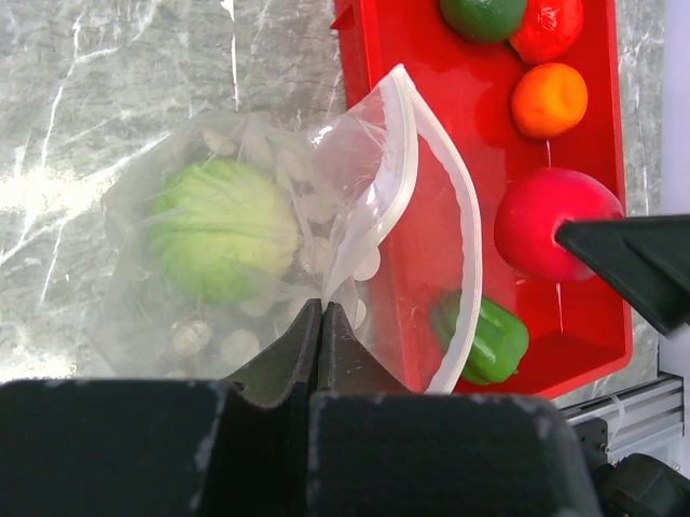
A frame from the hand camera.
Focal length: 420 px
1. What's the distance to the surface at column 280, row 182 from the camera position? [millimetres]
About 317 millimetres.
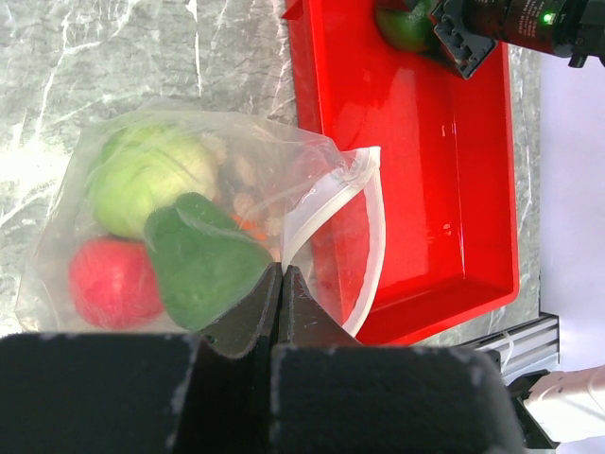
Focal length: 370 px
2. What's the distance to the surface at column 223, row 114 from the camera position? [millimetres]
About 370 millimetres.
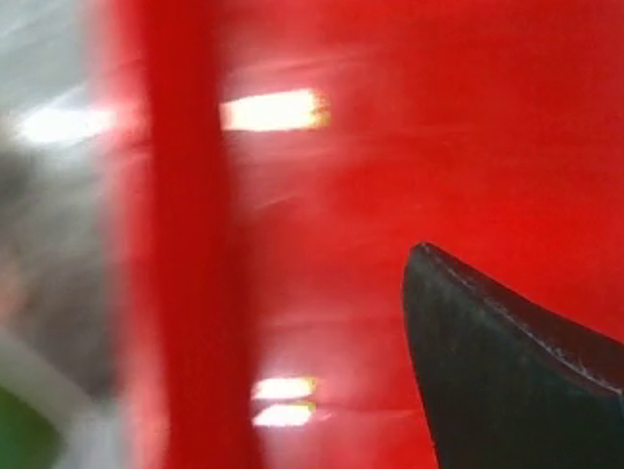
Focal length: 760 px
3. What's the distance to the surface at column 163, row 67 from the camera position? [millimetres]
About 307 millimetres.
